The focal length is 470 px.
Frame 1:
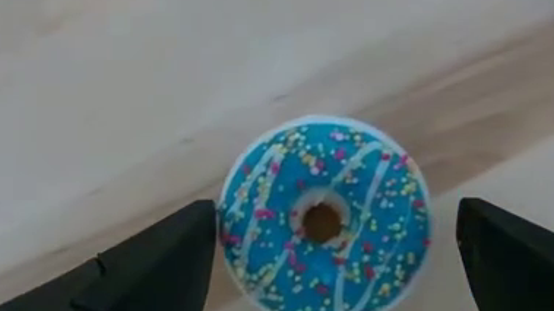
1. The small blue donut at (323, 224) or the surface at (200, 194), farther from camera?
surface at (200, 194)
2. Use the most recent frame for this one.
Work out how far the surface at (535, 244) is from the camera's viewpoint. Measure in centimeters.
7.8
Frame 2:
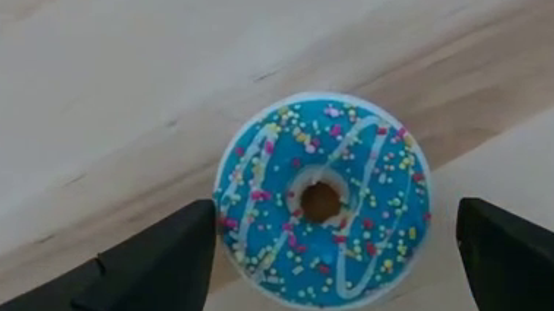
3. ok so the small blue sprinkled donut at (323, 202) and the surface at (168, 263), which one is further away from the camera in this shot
small blue sprinkled donut at (323, 202)
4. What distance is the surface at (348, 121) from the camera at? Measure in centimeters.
10.2
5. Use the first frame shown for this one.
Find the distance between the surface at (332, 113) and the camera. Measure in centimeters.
12.4
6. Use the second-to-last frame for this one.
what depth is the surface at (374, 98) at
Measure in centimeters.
12.3
